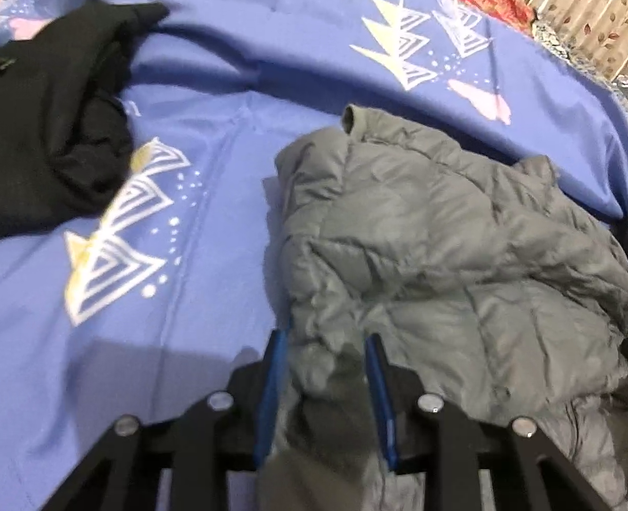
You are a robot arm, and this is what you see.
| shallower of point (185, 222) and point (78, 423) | Point (78, 423). |
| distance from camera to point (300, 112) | 27.2 cm. |
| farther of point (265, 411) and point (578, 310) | Point (578, 310). |
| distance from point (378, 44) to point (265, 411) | 33.1 cm. |
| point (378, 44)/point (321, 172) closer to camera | Point (321, 172). |
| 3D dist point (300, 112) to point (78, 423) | 28.8 cm. |
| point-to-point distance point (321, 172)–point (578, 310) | 20.9 cm. |
